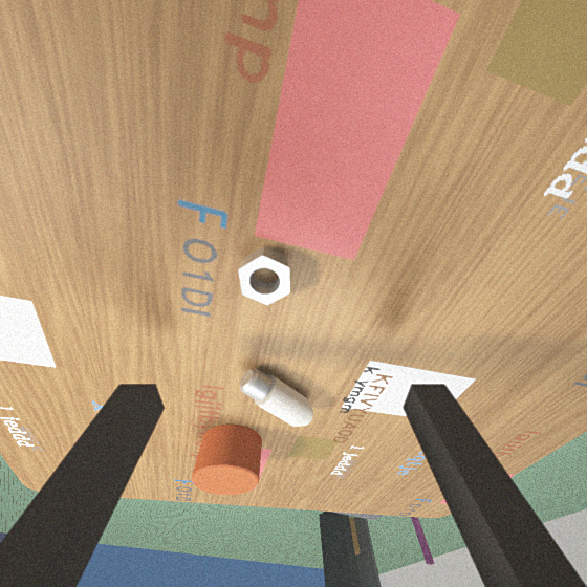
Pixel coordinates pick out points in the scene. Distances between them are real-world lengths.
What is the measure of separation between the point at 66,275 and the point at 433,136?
152 mm

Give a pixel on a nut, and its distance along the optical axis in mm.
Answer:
(261, 287), 104 mm

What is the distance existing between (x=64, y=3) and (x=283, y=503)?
13.61 inches

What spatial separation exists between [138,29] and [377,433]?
0.765 feet

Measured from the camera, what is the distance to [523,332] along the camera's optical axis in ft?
0.423

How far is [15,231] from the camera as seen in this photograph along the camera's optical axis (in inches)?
3.68

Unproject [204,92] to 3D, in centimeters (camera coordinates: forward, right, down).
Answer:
(7.3, -2.7, -6.0)

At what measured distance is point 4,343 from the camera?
0.123 m

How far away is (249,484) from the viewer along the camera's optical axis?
16.0 cm

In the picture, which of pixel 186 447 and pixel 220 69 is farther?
pixel 186 447

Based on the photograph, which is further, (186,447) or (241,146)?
(186,447)

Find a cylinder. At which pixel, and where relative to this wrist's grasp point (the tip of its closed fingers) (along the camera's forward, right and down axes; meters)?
(229, 460), offset (0.050, -0.036, 0.061)

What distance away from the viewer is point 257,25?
0.066m

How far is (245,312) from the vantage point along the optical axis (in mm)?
117

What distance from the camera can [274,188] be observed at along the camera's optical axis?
0.088 meters

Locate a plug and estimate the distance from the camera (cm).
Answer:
[277, 397], 12.9 cm

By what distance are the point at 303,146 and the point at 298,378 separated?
0.388 ft

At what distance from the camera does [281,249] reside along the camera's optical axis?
100 millimetres

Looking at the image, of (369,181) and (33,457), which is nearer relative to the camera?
(369,181)

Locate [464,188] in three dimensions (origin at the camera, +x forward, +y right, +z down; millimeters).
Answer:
(89, 63, -39)
